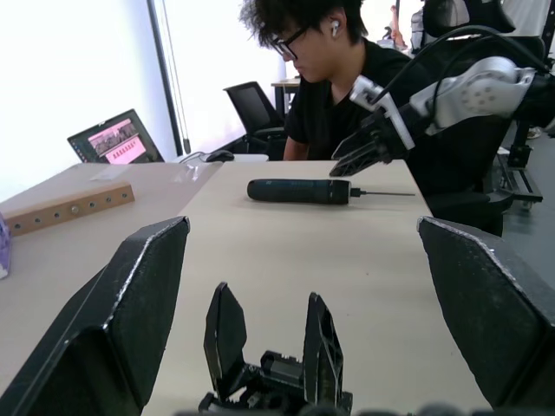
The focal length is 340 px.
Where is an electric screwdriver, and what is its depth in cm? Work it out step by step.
Position in the image: (324, 191)
Edges: (247, 188), (407, 195)
Size in pixels = sqrt((407 - 247)^2 + (195 - 188)^2) = 160 px
True size: about 26.4 cm
Depth = focal length * true size / size in pixels = 340 * 26.4 / 160 = 56.1 cm
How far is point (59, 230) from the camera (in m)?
0.54
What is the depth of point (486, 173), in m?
0.91
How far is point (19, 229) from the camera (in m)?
0.51
